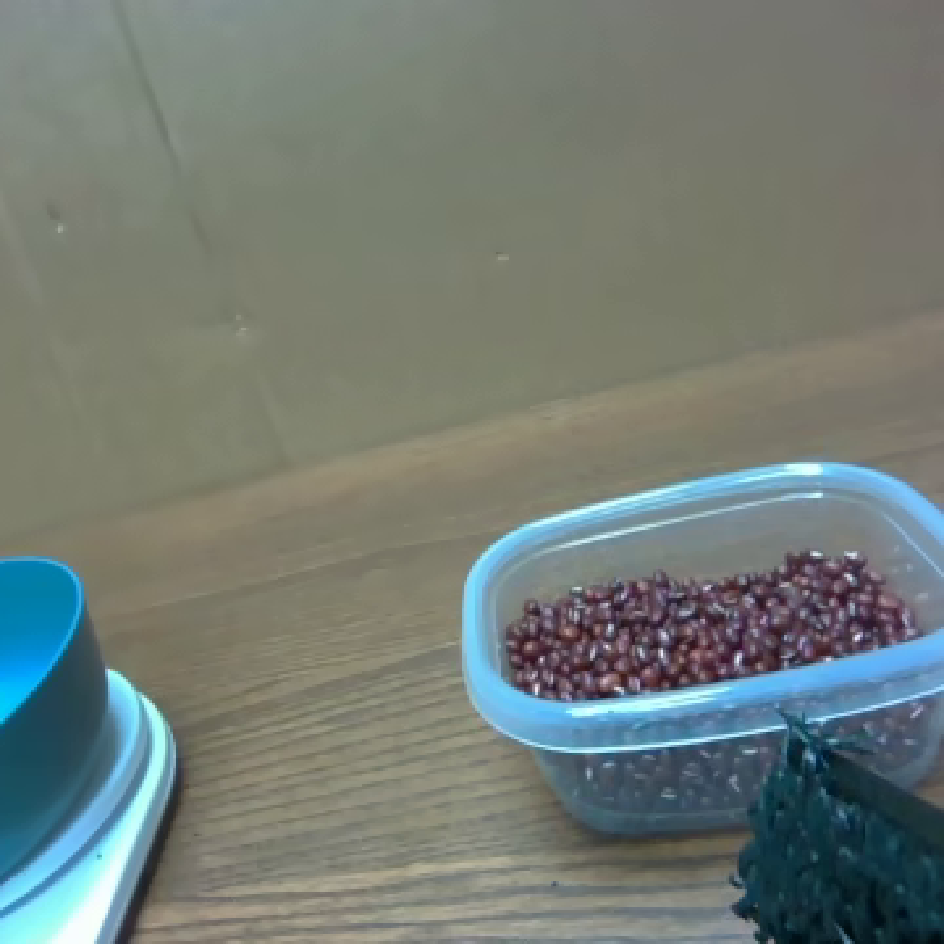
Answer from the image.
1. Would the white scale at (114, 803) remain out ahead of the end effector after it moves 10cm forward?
yes
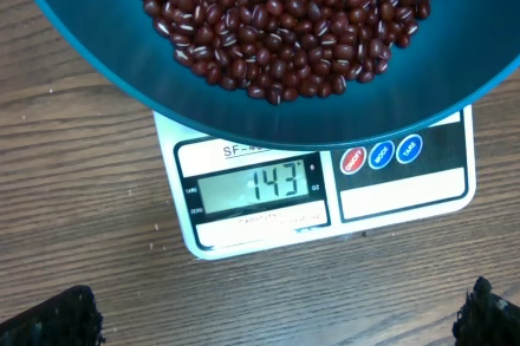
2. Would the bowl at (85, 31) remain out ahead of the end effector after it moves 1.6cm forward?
yes
